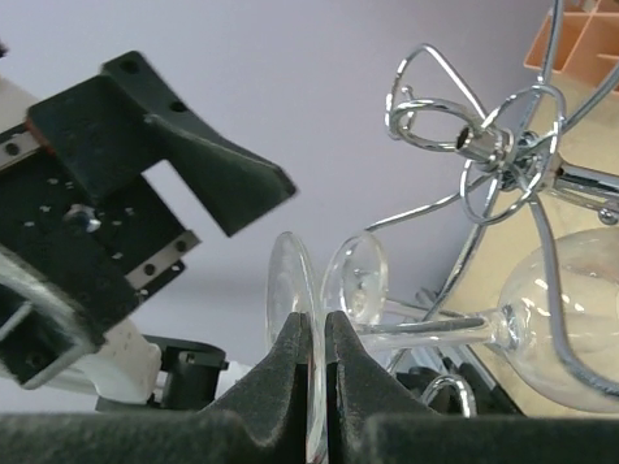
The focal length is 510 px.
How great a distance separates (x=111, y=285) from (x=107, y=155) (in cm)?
6.0

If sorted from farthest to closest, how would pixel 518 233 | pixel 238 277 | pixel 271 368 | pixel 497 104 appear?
pixel 238 277 > pixel 497 104 > pixel 518 233 > pixel 271 368

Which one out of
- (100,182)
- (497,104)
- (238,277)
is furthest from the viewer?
(238,277)

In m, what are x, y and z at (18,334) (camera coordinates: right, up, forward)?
(-0.113, -0.040, 0.197)

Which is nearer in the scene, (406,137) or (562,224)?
(406,137)

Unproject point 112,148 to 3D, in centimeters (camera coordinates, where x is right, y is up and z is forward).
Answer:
(-9.1, 3.8, 24.0)

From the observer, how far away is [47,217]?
0.222 metres

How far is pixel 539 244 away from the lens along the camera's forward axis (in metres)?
0.631

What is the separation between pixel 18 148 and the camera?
224mm

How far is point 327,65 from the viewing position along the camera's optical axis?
2.352 feet

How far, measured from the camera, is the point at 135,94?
0.238 meters

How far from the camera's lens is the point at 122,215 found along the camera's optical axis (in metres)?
0.245

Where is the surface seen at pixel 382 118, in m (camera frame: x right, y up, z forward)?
(0.107, 0.163, 0.752)

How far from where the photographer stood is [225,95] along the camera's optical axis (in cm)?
72.1

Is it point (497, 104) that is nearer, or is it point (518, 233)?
point (518, 233)

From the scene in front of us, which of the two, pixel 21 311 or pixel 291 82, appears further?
pixel 291 82

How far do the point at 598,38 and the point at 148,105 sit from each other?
0.502m

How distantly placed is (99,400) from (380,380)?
52.0cm

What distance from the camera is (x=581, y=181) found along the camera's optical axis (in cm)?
19.1

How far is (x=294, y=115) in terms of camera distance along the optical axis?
2.428 feet

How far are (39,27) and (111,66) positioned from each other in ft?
1.733

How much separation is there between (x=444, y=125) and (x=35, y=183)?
2.104 feet

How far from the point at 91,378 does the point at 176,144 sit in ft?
1.156
